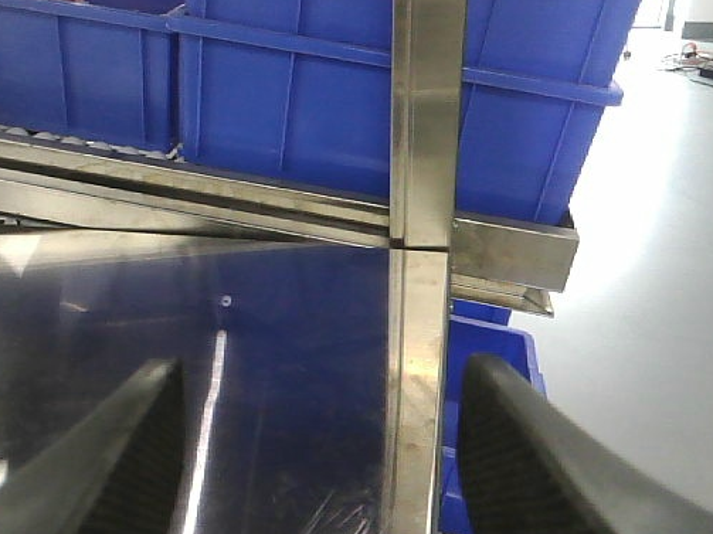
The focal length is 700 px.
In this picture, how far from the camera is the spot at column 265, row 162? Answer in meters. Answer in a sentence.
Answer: Measured from the camera, the spot at column 265, row 162 is 0.805m away.
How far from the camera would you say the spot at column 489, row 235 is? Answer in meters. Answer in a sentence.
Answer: Measured from the camera, the spot at column 489, row 235 is 0.762m away.
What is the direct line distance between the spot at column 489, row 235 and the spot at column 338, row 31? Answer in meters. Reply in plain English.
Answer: Straight-line distance, the spot at column 489, row 235 to the spot at column 338, row 31: 0.267m.
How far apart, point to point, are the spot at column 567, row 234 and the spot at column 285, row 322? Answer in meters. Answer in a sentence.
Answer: As the crow flies, the spot at column 567, row 234 to the spot at column 285, row 322 is 0.330m.
